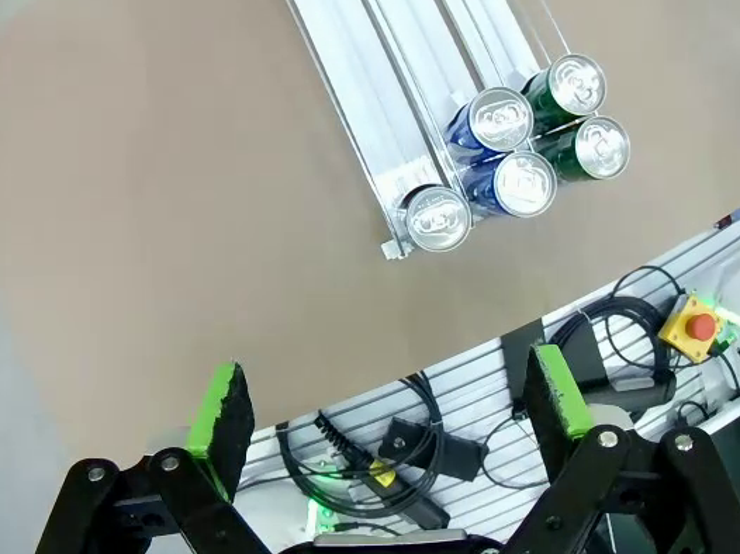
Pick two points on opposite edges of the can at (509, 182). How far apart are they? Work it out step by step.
Real size ≈ 4.7 cm
Opposite edges: (509, 153), (509, 214)
Size in pixels = 214 - 153 = 61 px
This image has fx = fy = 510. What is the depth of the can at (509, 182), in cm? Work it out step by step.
Distance from the camera = focal length · real size / size in pixels = 510 · 4.7 / 61 = 39.3 cm
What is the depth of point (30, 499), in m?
0.90
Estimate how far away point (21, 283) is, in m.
0.55
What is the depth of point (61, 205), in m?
0.54
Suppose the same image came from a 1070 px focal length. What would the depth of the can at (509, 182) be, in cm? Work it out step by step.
Distance from the camera = focal length · real size / size in pixels = 1070 · 4.7 / 61 = 82.4 cm
